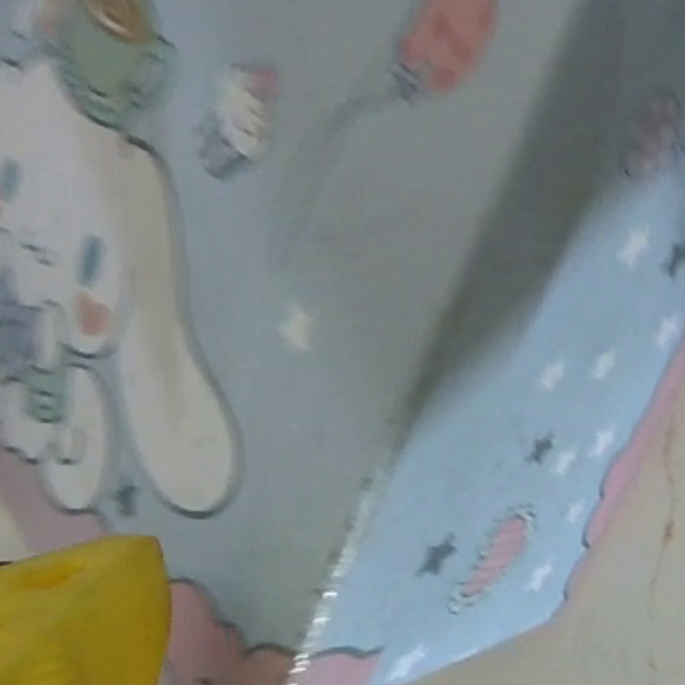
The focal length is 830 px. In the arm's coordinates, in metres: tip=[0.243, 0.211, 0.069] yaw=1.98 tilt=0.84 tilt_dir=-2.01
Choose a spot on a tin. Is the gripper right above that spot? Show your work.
Tin: at (319, 160)
Going straight down, the gripper lands at: (681, 516)
Offset right in the image ≈ -0.012 m
Offset up in the image ≈ 0.048 m
Image right, in the arm's axes = (cos(yaw), sin(yaw)) = (cos(1.98), sin(1.98)) = (-0.398, 0.917)
Image up, in the arm's axes = (-sin(yaw), cos(yaw)) = (-0.917, -0.398)
Move = offset right * image right + offset up * image up = -0.012 * (-0.398, 0.917) + 0.048 * (-0.917, -0.398) = (-0.039, -0.030) m
New position = tip + move = (0.243, 0.211) + (-0.039, -0.030) = (0.204, 0.181) m
Distance to move = sqrt((-0.039)^2 + (-0.030)^2) = 0.049 m
Lined up (within 0.02 m)? 0.049 >= 0.02, so no
